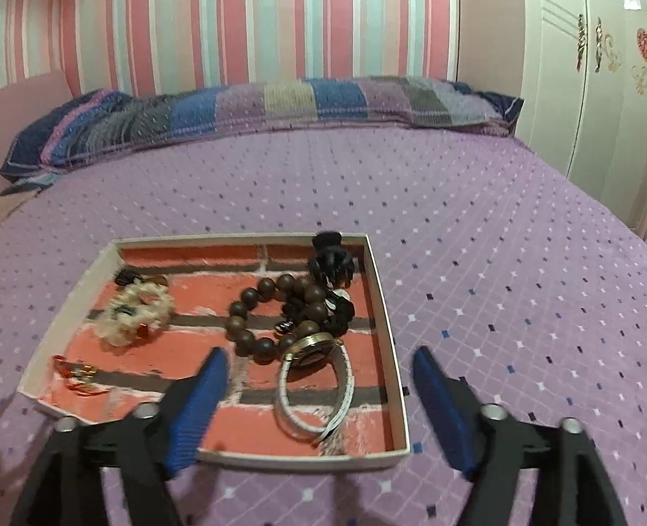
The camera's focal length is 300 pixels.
**Which sits closer to the camera, the point at (440,483) or the point at (378,240), in this frame? Tell me briefly.**
It's the point at (440,483).

**Depth estimate for the point at (228,162), please. I need it in centimetres. Tell me briefly.**
The depth is 65.0 cm.

**What's the distance from my viewpoint to the point at (278,61), in centimetres? Tell me briefly.**
It's roughly 127.7 cm from the lens.

**Tell me how far into the scene the point at (486,299) sits, measured from the camera. I need it in centimetres. Tell me briefly.**
The camera is 29.4 cm from the point at (486,299).

**how far is it the point at (486,299) to the point at (378,240)
I need it in centimetres. Tell me briefly.**
15.7 cm or so.

**How far apart, point to point, are the point at (77,278) and the point at (278,61), in centimetres? Tell me briefly.**
They're about 142.3 cm apart.

